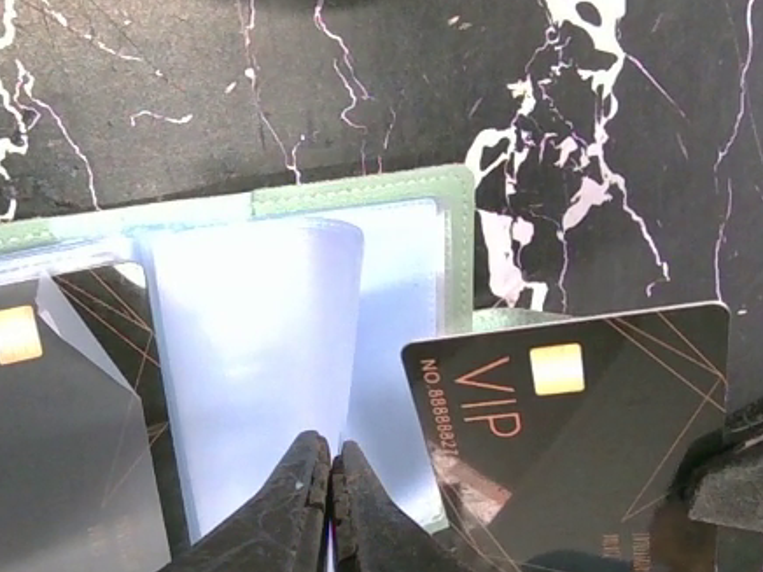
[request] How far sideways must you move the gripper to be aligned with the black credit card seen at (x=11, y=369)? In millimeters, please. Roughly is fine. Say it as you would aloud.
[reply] Sixty-four millimetres to the left.
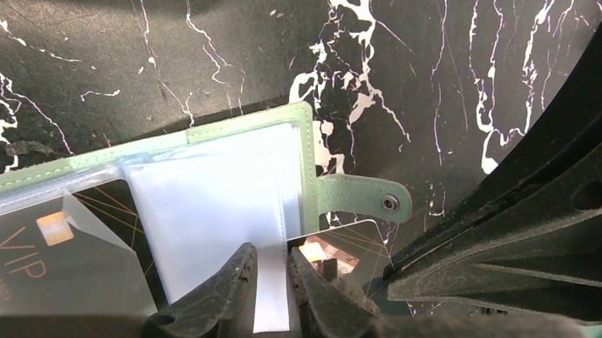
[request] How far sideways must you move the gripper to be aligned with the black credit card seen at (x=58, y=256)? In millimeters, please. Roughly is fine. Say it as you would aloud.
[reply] Eighty millimetres to the left.
